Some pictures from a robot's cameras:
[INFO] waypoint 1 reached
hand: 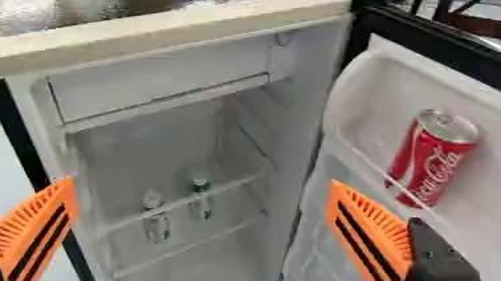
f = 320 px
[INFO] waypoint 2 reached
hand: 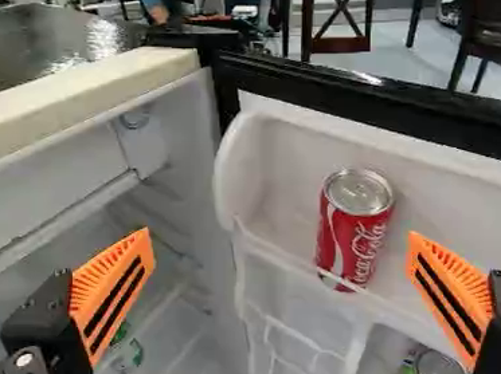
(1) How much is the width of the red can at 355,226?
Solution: About 2 in
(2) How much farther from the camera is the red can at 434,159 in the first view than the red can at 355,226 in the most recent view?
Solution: 3 in
